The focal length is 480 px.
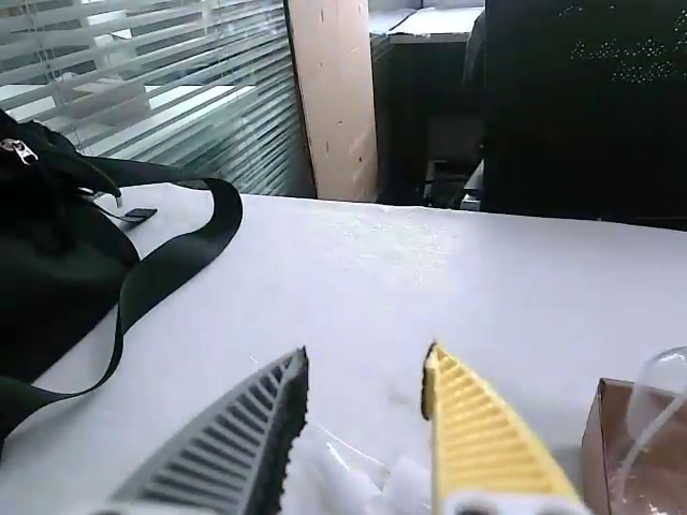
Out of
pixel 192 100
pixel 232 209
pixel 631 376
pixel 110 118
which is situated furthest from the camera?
pixel 192 100

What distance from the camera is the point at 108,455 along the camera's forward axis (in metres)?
0.283

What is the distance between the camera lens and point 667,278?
36.4cm

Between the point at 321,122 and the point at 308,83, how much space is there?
0.355ft

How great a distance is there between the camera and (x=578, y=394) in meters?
0.288

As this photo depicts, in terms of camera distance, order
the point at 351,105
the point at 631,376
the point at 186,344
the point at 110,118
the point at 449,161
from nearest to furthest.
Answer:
the point at 631,376 < the point at 186,344 < the point at 110,118 < the point at 351,105 < the point at 449,161

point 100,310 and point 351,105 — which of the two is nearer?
point 100,310

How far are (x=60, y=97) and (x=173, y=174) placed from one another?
21.0cm

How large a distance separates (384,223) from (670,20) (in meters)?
0.325

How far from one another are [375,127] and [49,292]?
47.77 inches

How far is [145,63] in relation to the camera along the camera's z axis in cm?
66.9

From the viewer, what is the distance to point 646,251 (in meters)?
0.394

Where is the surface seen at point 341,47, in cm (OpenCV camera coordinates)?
(-0.3, -49.5, 113.6)

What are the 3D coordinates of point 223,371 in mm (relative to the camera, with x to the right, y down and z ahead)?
(-81, 77, 331)

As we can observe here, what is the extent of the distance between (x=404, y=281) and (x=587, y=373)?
0.486ft

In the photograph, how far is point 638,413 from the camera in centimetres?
19.5

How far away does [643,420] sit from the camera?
0.631ft

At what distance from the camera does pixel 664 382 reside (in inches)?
7.17

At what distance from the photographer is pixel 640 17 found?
18.03 inches

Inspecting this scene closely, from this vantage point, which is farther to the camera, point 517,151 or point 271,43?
point 271,43

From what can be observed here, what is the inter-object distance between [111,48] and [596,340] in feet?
2.083

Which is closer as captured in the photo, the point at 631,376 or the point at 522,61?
the point at 631,376

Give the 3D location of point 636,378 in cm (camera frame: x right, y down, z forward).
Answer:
(17.7, 7.2, 29.4)
